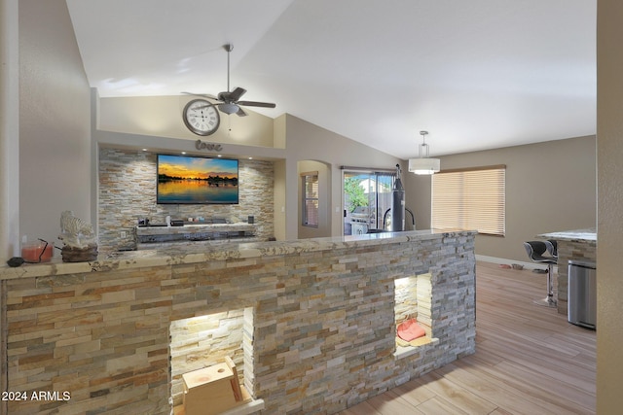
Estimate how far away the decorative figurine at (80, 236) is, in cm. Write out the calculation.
Edges: (70, 211), (70, 262)
Physical size ≈ 23.7 cm
Apparent size = 262 − 211 = 51 px
Focal length ≈ 310 px
Distance from the camera = focal length × physical size / apparent size = 310 × 23.7 / 51 = 144.1 cm
